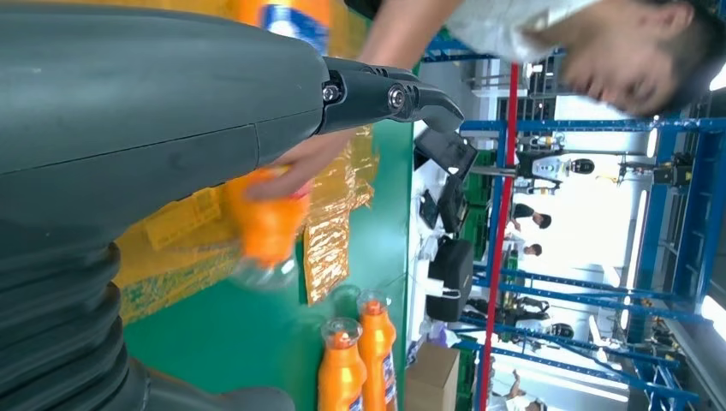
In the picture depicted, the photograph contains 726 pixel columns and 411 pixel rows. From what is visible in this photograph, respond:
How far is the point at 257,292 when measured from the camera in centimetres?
41.4

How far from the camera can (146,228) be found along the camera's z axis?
282 millimetres
